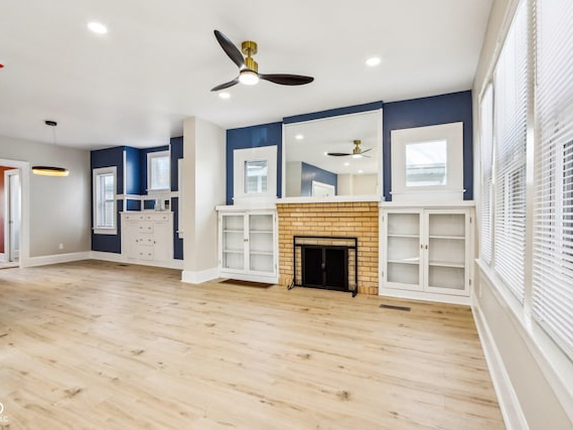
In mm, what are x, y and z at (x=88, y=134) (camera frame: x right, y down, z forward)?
(-4082, -1657, 6314)

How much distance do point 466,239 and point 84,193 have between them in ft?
27.9

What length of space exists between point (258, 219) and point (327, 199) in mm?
1453

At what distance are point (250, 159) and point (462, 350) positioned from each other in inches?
169

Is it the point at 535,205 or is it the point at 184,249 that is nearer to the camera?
the point at 535,205

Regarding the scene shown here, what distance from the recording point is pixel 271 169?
5.42m

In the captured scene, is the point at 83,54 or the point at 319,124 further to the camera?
the point at 319,124

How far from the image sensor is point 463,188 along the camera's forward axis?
4129 mm

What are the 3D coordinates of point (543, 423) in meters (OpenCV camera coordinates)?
(0.98, 0.80, 1.19)

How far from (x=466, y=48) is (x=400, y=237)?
240cm

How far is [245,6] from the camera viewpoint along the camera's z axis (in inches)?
95.9

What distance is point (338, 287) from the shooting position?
4628 mm

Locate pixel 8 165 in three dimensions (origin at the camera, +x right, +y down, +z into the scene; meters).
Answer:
(-5.83, -1.03, 6.42)

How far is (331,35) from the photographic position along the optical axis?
2.85m

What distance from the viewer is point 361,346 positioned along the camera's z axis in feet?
8.89

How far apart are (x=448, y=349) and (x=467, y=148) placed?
2686mm

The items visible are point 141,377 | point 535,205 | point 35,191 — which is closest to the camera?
point 535,205

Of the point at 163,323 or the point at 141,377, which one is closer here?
the point at 141,377

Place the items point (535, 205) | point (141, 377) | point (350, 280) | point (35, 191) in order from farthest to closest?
point (35, 191) > point (350, 280) > point (141, 377) > point (535, 205)

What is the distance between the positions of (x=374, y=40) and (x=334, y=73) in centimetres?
70

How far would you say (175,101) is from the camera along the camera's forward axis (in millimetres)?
4471

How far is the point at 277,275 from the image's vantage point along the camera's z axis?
5.21m

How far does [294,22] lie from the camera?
2.65 m
